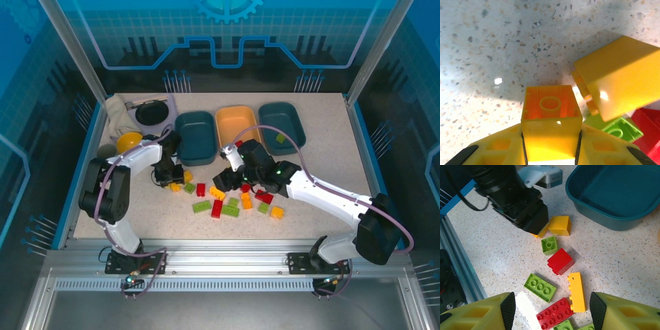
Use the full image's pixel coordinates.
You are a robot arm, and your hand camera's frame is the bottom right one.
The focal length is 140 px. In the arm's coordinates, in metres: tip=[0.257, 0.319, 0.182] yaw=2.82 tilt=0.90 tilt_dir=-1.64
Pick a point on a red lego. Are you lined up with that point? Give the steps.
Red lego: pixel (558, 315)
Spot straight below the gripper: (578, 302)
Offset right in the image ≈ -0.035 m
Offset up in the image ≈ -0.018 m
Image right, in the arm's axes = (cos(yaw), sin(yaw)) = (cos(2.82), sin(2.82)) = (-0.949, 0.316)
Image up, in the arm's axes = (-sin(yaw), cos(yaw)) = (-0.316, -0.949)
Move = offset right * image right + offset up * image up = -0.035 * (-0.949, 0.316) + (-0.018) * (-0.316, -0.949) = (0.039, 0.006) m
Goal = tip + move = (0.257, 0.319) + (0.039, 0.006) = (0.296, 0.325) m
Distance to move = sqrt(0.039^2 + 0.006^2) = 0.039 m
Lined up (within 0.02 m)? 0.039 >= 0.02, so no
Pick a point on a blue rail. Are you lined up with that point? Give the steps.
Blue rail: pixel (460, 268)
Spot straight below the gripper: (578, 302)
Offset right in the image ≈ -0.321 m
Offset up in the image ≈ 0.094 m
Image right, in the arm's axes = (cos(yaw), sin(yaw)) = (cos(2.82), sin(2.82)) = (-0.949, 0.316)
Image up, in the arm's axes = (-sin(yaw), cos(yaw)) = (-0.316, -0.949)
Move = offset right * image right + offset up * image up = -0.321 * (-0.949, 0.316) + 0.094 * (-0.316, -0.949) = (0.275, -0.191) m
Goal = tip + move = (0.257, 0.319) + (0.275, -0.191) = (0.532, 0.128) m
Distance to move = sqrt(0.275^2 + (-0.191)^2) = 0.335 m
Lined up (within 0.02 m)? 0.335 >= 0.02, so no
